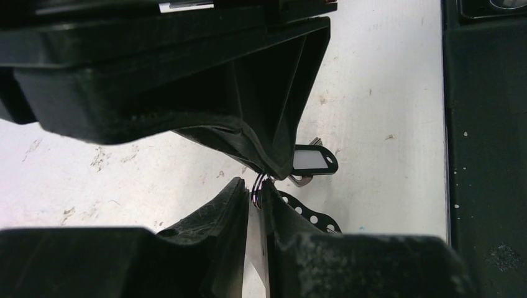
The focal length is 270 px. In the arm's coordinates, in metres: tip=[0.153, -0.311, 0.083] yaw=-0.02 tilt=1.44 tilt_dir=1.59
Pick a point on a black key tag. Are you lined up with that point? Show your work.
Black key tag: at (315, 159)
Where the gripper would land if lowered straight down: (252, 182)
Gap right in the image ~ 0.034 m
Gap up in the image ~ 0.022 m
Image right, in the arm's axes = (cos(yaw), sin(yaw)) = (cos(-0.02), sin(-0.02)) = (1.000, -0.020)
Image up, in the arm's axes = (-sin(yaw), cos(yaw)) = (0.020, 1.000)
Move = gap right * image right + gap up * image up = 0.034 * (1.000, -0.020) + 0.022 * (0.020, 1.000) = (0.034, 0.021) m
Target = tip + move = (0.153, -0.311) + (0.034, 0.021) = (0.187, -0.290) m
Distance to move = sqrt(0.034**2 + 0.021**2) = 0.040 m
Lined up (within 0.02 m)? 0.040 >= 0.02, so no
